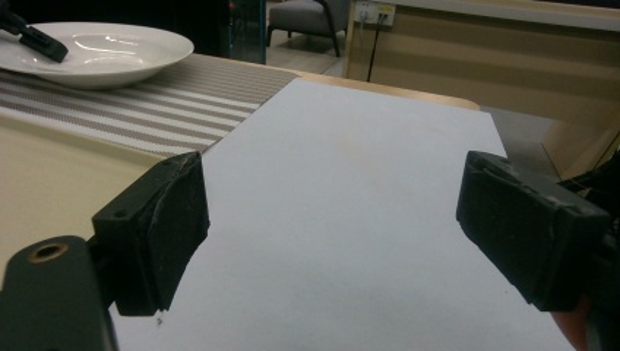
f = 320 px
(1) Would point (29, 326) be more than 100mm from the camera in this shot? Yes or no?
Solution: no
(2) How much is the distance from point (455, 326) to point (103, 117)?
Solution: 330mm
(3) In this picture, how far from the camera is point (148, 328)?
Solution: 139mm
